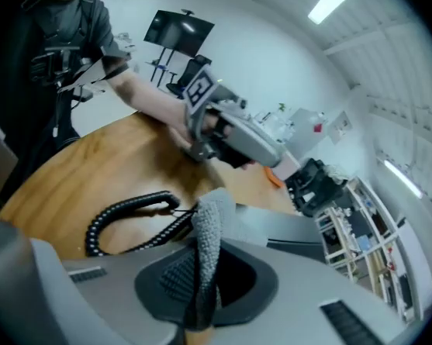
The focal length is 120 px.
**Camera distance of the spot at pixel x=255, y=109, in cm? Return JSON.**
{"result_cm": 213.0}

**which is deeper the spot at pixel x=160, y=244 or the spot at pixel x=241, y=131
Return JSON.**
{"result": "spot at pixel x=241, y=131"}

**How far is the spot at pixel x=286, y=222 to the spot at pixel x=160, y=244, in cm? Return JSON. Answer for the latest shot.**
{"result_cm": 17.0}

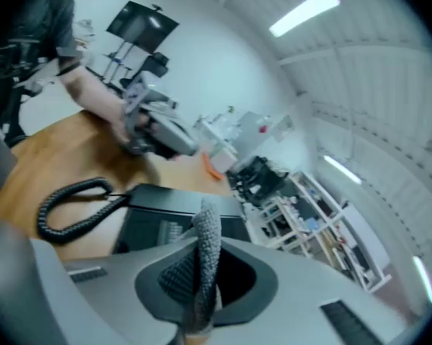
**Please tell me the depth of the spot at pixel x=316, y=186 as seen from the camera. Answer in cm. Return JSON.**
{"result_cm": 285.7}

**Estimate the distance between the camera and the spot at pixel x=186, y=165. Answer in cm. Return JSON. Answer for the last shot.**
{"result_cm": 39.5}

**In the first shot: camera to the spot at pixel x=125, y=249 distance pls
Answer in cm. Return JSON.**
{"result_cm": 8.7}

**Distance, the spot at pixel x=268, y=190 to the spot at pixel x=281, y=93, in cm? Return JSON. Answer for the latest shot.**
{"result_cm": 220.2}

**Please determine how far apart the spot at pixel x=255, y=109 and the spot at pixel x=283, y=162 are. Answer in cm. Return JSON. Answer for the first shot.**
{"result_cm": 216.0}

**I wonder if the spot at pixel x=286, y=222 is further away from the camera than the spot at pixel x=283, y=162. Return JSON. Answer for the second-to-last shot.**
{"result": false}

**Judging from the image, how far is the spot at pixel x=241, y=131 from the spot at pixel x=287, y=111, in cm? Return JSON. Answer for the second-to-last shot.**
{"result_cm": 208.9}

